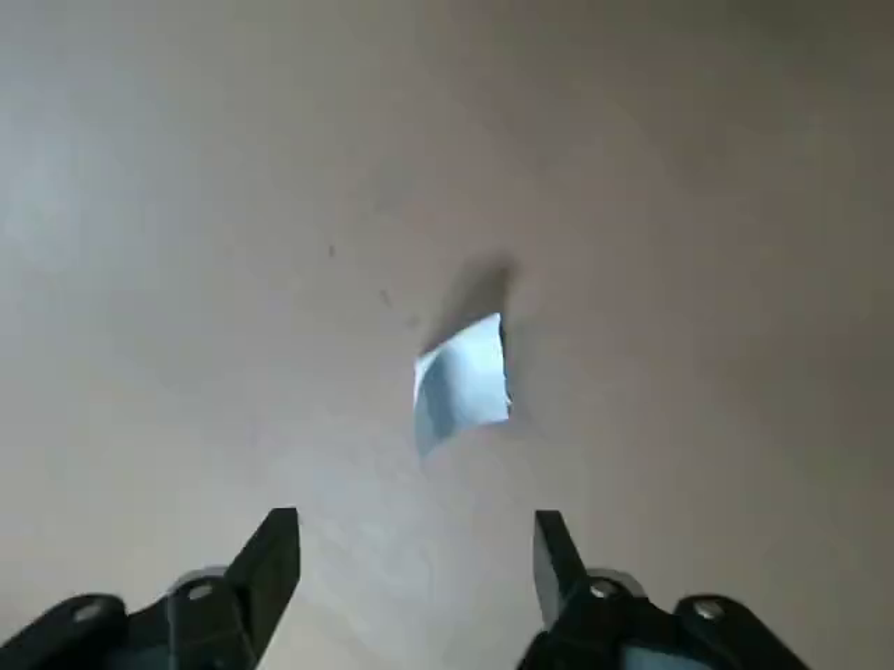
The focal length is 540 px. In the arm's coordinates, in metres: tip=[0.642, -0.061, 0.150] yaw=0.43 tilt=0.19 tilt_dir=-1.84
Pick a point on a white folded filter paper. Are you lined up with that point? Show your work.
White folded filter paper: at (463, 381)
Spot straight below the gripper: (465, 372)
Gap right in the image ≈ -0.001 m
Gap up in the image ≈ -0.005 m
Image right, in the arm's axes = (cos(yaw), sin(yaw)) = (cos(0.43), sin(0.43)) = (0.909, 0.417)
Image up, in the arm's axes = (-sin(yaw), cos(yaw)) = (-0.417, 0.909)
Move = gap right * image right + gap up * image up = -0.001 * (0.909, 0.417) + (-0.005) * (-0.417, 0.909) = (0.001, -0.005) m
New position = tip + move = (0.642, -0.061) + (0.001, -0.005) = (0.643, -0.066) m
Length of the move = sqrt(0.001^2 + (-0.005)^2) = 0.005 m
Lined up (within 0.02 m)? 0.005 < 0.02, so yes
